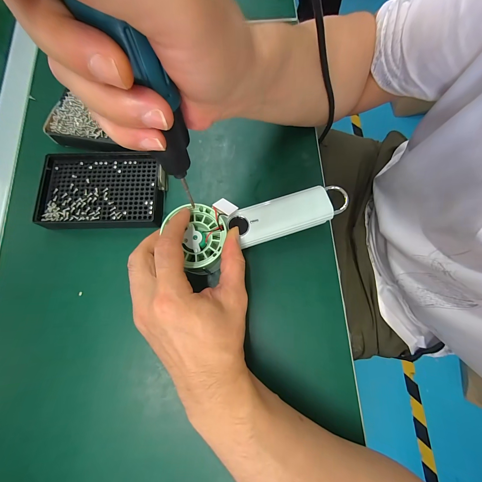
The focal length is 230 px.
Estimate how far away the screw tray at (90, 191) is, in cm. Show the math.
Edges: (37, 194), (164, 191)
Actual span ≈ 15.5 cm
Span in pixels = √((164 − 37)² + (194 − 191)²) = 127 px
Distance = focal length × actual span ÷ span in pixels = 230 × 15.5 ÷ 127 = 28.1 cm
